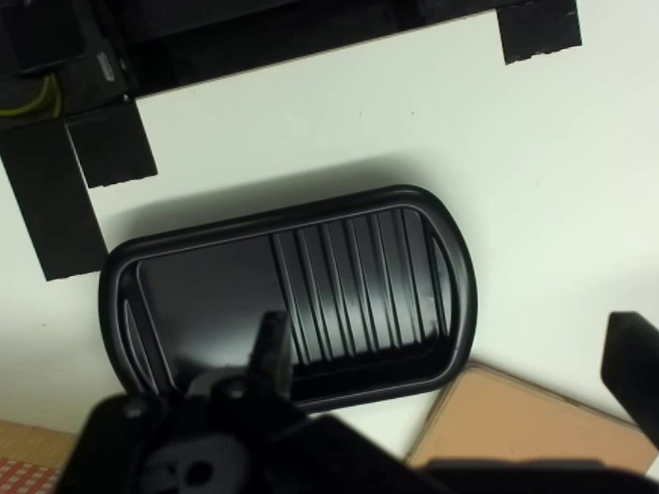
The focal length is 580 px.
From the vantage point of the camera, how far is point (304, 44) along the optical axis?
0.41 metres

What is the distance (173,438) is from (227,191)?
305mm

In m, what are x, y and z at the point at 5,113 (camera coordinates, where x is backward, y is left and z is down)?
(-1.129, 0.623, -0.256)

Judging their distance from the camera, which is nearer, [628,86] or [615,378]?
[615,378]

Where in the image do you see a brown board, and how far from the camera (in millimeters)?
(529, 422), 439 millimeters

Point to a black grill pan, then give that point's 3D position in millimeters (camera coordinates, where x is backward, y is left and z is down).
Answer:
[204, 303], at (-421, 91, 41)

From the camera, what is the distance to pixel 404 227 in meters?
0.41

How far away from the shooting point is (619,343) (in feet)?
0.49

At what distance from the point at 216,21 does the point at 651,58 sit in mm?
288

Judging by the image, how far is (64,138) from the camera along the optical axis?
0.39 meters

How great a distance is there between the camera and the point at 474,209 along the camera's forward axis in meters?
0.41

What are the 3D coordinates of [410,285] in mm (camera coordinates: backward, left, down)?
(-418, -58, 28)

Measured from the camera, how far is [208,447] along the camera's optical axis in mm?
112

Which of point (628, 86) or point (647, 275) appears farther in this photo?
point (647, 275)

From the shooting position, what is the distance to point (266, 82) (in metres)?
0.38

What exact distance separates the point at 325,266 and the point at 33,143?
212 millimetres

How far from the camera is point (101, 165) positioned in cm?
39.5

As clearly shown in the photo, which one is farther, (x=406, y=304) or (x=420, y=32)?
(x=406, y=304)

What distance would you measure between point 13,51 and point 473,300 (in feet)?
1.17
